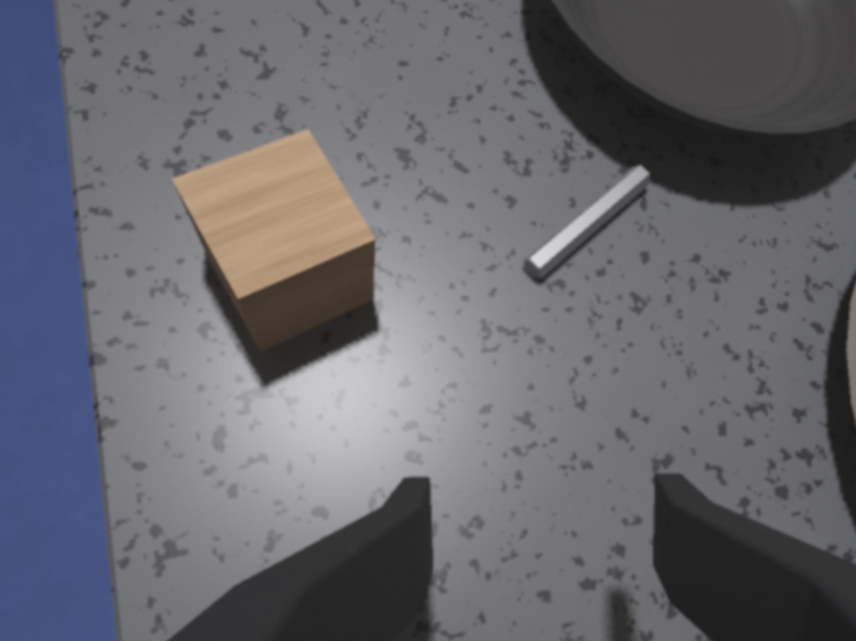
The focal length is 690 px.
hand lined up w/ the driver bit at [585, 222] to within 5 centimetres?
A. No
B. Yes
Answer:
A
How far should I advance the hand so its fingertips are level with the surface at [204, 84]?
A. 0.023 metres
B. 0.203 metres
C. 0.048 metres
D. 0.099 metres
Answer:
D
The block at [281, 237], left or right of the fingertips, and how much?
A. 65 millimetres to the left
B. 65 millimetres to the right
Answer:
A
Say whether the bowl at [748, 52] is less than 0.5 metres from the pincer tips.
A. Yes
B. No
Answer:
A
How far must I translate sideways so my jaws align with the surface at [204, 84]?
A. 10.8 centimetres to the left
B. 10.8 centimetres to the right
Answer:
A
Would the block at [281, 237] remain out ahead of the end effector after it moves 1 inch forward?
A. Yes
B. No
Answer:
A
